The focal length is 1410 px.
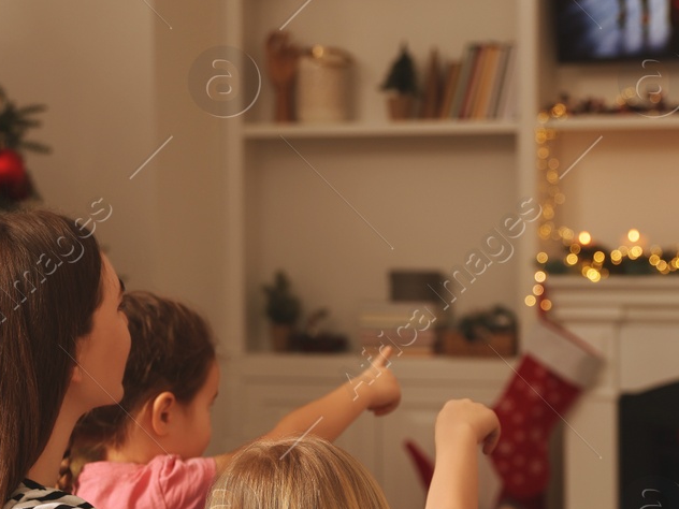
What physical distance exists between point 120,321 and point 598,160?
2975 millimetres

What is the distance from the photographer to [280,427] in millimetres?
1861

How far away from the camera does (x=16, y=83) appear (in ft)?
13.5

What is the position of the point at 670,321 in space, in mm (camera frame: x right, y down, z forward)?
(897, 181, 3750)

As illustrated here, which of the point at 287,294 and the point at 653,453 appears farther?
the point at 287,294

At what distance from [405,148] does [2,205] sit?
1573 millimetres

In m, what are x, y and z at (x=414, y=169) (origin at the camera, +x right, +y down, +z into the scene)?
(0.24, -0.27, 4.44)

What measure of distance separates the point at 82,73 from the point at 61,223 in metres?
2.71

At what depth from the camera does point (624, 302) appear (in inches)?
149

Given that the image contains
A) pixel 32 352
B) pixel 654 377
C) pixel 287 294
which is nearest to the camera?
pixel 32 352

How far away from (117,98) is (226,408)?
978mm

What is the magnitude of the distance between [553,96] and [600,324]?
2.73ft

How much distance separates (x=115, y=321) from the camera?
4.76 ft

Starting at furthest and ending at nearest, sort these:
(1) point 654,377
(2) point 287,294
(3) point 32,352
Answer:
(2) point 287,294 → (1) point 654,377 → (3) point 32,352

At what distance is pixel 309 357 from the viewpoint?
165 inches

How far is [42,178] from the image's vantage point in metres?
4.07

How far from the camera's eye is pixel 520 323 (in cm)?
404

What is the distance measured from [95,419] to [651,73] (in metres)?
2.78

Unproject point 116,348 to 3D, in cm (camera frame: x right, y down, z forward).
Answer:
(-23, 10, 145)

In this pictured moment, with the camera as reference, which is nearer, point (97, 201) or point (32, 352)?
point (32, 352)

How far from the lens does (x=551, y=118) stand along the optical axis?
402 centimetres

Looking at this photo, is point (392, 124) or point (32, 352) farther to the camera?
point (392, 124)

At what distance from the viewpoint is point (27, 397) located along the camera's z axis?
1.38 m
